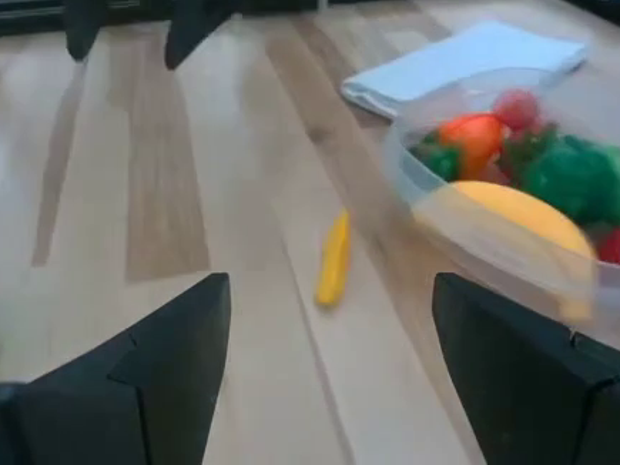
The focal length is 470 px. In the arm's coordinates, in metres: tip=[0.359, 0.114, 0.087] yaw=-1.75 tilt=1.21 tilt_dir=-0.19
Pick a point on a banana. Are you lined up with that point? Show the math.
Banana: at (502, 218)
Going straight down, the gripper lands at: (314, 463)
Error right in the image ~ 0.087 m
Error up in the image ~ 0.087 m
Image right, in the arm's axes = (cos(yaw), sin(yaw)) = (cos(-1.75), sin(-1.75)) = (-0.178, -0.984)
Image up, in the arm's axes = (-sin(yaw), cos(yaw)) = (0.984, -0.178)
Move = error right * image right + error up * image up = 0.087 * (-0.178, -0.984) + 0.087 * (0.984, -0.178) = (0.070, -0.101) m
Goal = tip + move = (0.359, 0.114) + (0.070, -0.101) = (0.429, 0.013) m
Length of the move = sqrt(0.070**2 + (-0.101)**2) = 0.123 m
Lined up (within 0.02 m)? 0.123 >= 0.02, so no
